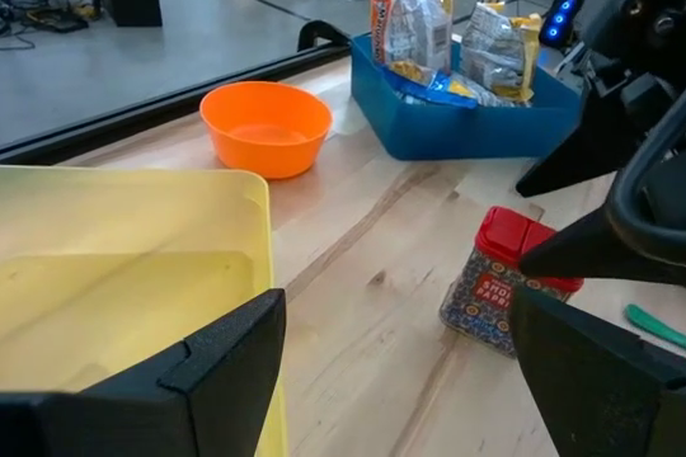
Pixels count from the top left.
### Where in the image do you see a spice jar, and how far from the camera (in mm)?
499,291, 260 mm

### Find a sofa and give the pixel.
I can't tell, because I don't see any sofa.

